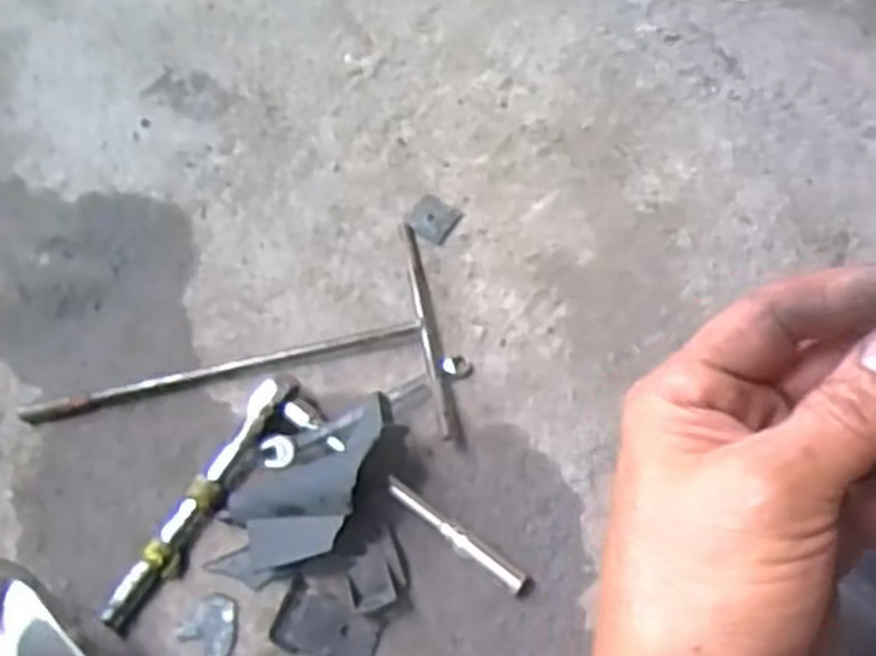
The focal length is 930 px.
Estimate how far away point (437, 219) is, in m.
0.729
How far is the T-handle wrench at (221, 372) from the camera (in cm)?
67.1
